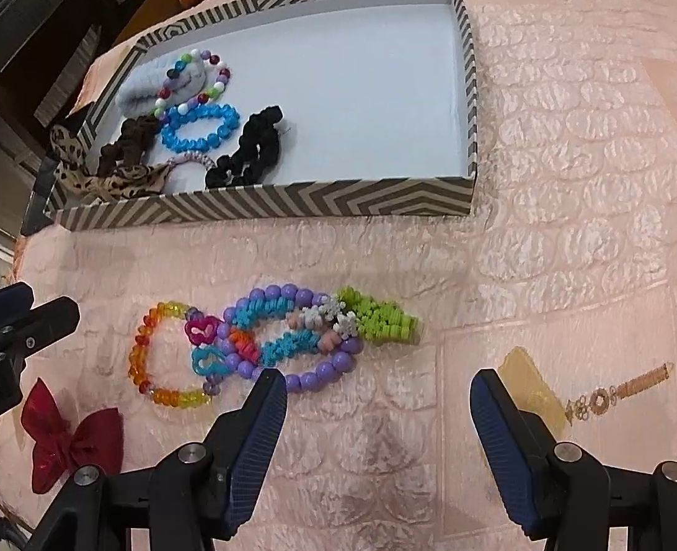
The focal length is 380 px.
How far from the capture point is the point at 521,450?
0.240 ft

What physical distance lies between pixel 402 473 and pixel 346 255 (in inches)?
4.48

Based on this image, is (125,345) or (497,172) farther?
(125,345)

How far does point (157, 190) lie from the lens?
0.760 ft

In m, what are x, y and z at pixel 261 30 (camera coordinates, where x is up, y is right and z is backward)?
(0.232, -0.078, -0.305)

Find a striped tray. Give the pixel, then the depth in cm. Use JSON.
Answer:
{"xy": [276, 206], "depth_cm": 20.4}

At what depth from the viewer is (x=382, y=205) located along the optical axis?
0.19m

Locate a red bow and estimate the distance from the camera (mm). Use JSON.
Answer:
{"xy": [64, 442], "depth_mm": 190}

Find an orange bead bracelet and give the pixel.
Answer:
(152, 368)

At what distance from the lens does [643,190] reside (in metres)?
0.17

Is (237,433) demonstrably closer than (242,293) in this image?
Yes

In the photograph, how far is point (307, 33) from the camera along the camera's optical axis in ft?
0.93

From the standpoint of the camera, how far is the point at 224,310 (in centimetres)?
21.0

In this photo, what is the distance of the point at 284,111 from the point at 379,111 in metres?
0.07

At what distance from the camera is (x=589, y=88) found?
0.670 feet

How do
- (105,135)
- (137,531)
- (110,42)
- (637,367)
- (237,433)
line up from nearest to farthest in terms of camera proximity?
(237,433), (637,367), (137,531), (105,135), (110,42)

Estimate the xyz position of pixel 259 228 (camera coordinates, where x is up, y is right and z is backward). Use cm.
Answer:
(2.8, -4.7, -22.3)

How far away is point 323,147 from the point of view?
23.0 cm

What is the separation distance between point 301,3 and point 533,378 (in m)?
0.35

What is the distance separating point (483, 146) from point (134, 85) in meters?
0.28
